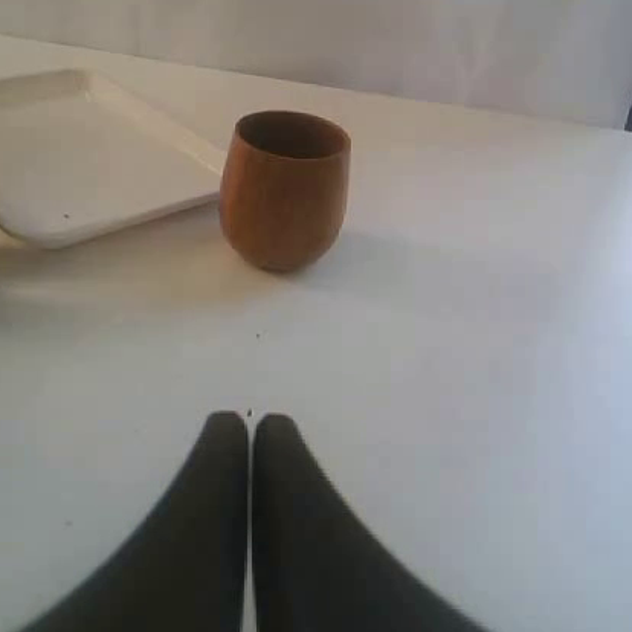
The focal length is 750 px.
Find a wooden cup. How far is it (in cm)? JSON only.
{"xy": [286, 173], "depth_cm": 39.6}
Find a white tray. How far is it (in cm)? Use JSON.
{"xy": [93, 162], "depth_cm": 53.4}
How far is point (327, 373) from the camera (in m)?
0.376
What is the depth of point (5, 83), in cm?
60.4
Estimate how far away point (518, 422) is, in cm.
36.2
